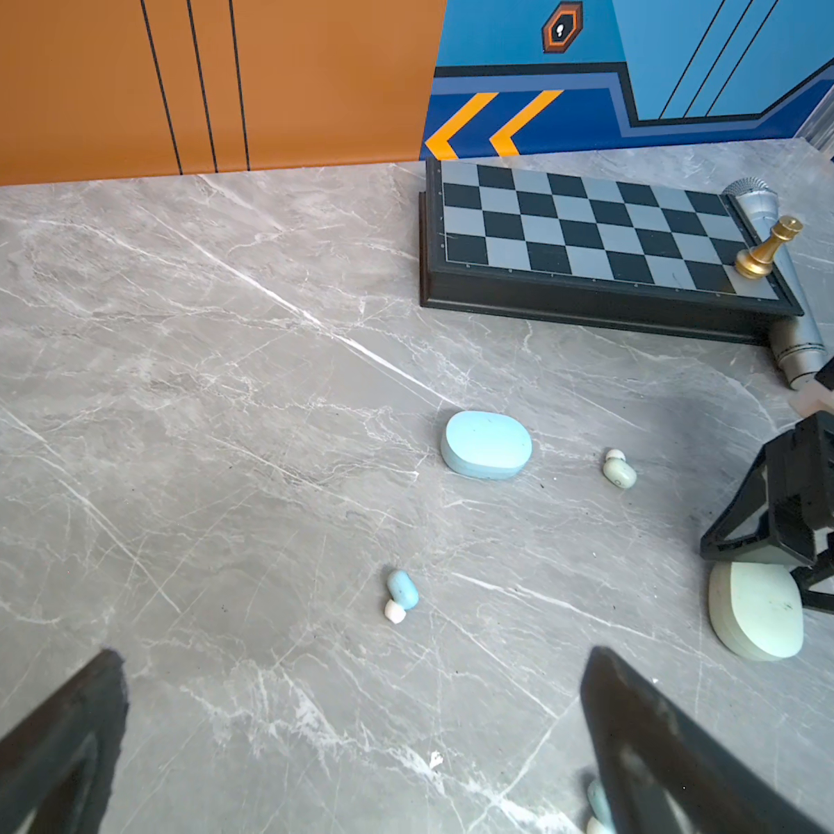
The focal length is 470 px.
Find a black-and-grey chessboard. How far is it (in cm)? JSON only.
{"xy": [559, 247], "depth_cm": 41.1}
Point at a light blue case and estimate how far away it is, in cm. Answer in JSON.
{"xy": [485, 441], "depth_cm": 31.6}
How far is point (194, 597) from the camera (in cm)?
27.6
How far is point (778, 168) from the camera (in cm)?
59.0
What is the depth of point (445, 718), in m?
0.253
